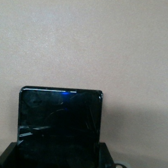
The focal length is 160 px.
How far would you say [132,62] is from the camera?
0.15 meters

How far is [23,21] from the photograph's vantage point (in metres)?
0.15

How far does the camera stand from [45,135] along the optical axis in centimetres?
13.6

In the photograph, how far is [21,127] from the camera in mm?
136

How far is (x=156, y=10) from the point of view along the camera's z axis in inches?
6.00

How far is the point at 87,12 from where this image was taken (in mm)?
150

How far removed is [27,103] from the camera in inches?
5.37

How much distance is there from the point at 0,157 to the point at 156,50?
162 millimetres

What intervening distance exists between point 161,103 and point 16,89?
13.6 cm

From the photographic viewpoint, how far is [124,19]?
15.1 centimetres

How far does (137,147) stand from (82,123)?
5.9 centimetres

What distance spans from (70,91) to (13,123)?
0.210ft

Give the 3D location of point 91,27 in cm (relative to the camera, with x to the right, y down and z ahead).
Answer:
(0.7, -5.2, 15.0)

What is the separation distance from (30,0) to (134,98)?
0.13m

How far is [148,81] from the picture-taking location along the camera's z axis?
0.500 ft

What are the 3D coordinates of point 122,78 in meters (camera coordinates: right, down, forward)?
(0.035, -0.005, 0.151)

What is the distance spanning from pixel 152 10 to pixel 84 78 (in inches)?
3.41

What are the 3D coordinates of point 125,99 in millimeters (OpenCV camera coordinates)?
(38, 15, 151)
